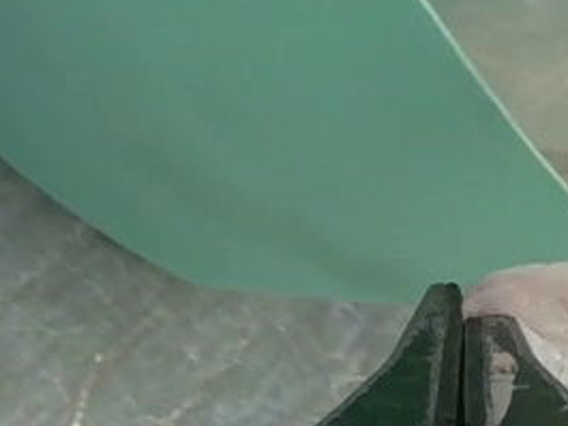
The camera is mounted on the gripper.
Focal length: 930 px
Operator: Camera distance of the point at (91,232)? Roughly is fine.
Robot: Approximately 395 millimetres
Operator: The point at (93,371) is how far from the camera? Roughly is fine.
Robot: Approximately 393 millimetres
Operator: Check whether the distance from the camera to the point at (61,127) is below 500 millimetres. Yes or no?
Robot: Yes
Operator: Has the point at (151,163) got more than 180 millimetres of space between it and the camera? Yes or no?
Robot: Yes
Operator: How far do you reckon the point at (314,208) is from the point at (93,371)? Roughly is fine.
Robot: Approximately 185 millimetres
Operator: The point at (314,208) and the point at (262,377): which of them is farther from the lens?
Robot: The point at (262,377)
